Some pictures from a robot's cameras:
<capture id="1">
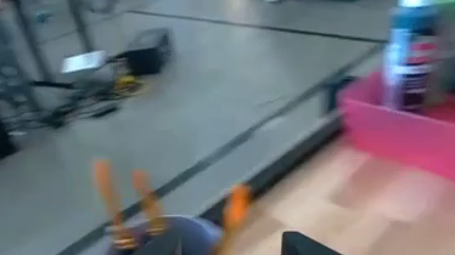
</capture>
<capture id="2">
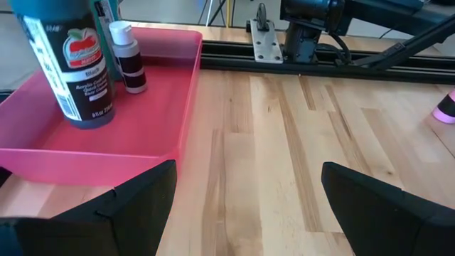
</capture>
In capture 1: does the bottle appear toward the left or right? right
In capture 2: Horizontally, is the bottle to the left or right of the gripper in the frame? left
